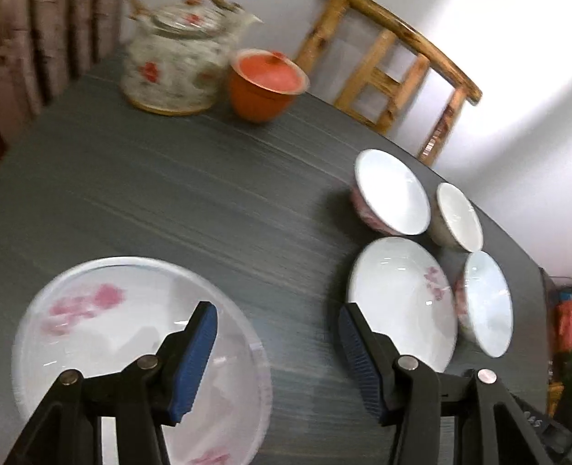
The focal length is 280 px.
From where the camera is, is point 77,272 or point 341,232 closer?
point 77,272

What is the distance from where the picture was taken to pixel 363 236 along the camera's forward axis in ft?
1.06

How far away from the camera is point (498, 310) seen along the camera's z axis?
1.071ft

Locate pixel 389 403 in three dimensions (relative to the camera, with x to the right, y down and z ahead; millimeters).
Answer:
(28, 46, 62)

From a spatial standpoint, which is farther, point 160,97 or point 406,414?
point 160,97

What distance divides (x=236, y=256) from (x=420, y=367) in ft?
0.65

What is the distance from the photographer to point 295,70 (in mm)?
294

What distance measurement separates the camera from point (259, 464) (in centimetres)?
17.4

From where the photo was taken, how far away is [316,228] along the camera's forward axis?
299 millimetres

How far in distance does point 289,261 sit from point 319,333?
7.4 centimetres

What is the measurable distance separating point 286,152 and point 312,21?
1.225ft

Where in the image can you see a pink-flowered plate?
(136, 355)

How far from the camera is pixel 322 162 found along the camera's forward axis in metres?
0.35

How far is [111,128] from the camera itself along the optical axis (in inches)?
9.61

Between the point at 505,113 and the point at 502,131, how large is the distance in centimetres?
5.3

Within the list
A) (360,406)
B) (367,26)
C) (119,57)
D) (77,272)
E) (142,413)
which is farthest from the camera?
(367,26)

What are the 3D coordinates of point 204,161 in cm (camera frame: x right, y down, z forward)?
(-8.4, -7.3, 27.5)

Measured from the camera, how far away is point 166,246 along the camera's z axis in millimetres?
224
